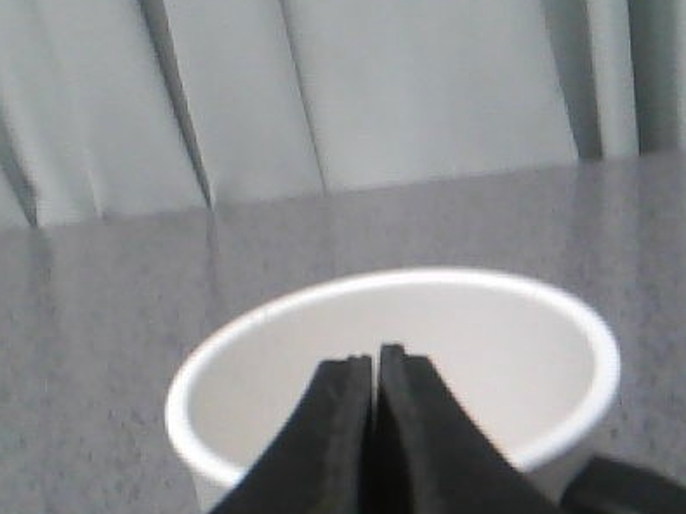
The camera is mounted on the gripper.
As the crow flies, the white mug at [494, 348] to the surface at [502, 332] is 5 mm.
As the crow flies, the surface at [619, 443] to the surface at [264, 504] is 241 mm.
As the crow flies, the surface at [461, 247] to the surface at [422, 13] is 195 mm.
As the crow flies, the surface at [14, 112] to the surface at [589, 256] is 438 mm.
The white mug at [494, 348] lies at roughly 215 mm from the camera.
From the viewpoint of this photo, the surface at [619, 443] is 293 mm away.
The range from the camera to the surface at [264, 504] is 77 mm.
